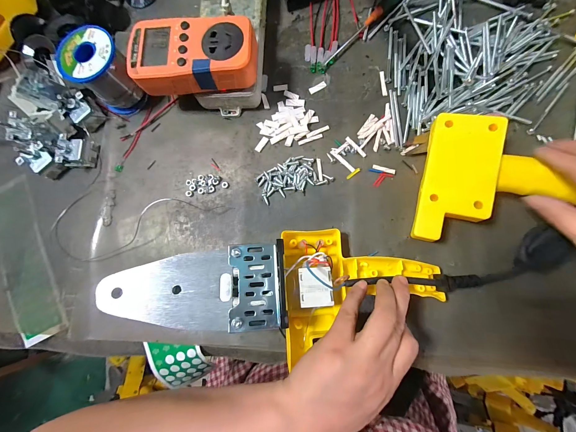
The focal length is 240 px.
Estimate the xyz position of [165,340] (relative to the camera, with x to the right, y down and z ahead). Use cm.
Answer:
(-13.3, 13.5, 26.6)

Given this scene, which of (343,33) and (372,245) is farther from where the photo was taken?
(343,33)

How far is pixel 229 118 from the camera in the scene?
30.0cm

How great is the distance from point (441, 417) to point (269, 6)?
586mm

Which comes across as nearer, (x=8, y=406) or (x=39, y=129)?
(x=39, y=129)

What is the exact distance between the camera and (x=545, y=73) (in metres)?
0.268

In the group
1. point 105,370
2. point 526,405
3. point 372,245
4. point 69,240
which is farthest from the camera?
point 105,370

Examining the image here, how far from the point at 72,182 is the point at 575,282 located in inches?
22.47

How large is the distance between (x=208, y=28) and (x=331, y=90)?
0.474ft

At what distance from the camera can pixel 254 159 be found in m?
0.289

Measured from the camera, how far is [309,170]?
0.903 ft

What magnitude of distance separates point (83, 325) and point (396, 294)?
1.055 ft

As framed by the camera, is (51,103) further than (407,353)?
Yes

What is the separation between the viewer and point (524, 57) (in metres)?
0.270

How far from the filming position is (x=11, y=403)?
104.2cm

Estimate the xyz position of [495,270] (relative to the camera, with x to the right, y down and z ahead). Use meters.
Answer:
(0.205, 0.054, 0.242)

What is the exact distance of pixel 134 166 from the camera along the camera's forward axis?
0.304 meters

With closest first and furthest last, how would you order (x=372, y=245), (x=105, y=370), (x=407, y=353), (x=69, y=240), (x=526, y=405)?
1. (x=407, y=353)
2. (x=372, y=245)
3. (x=69, y=240)
4. (x=526, y=405)
5. (x=105, y=370)

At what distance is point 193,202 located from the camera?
28.7cm

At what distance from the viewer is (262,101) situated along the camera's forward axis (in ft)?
0.960

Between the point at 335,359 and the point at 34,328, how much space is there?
338mm

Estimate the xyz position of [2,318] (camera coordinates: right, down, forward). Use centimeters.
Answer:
(-33.7, 12.2, 28.9)

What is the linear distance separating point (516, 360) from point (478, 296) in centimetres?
6.5
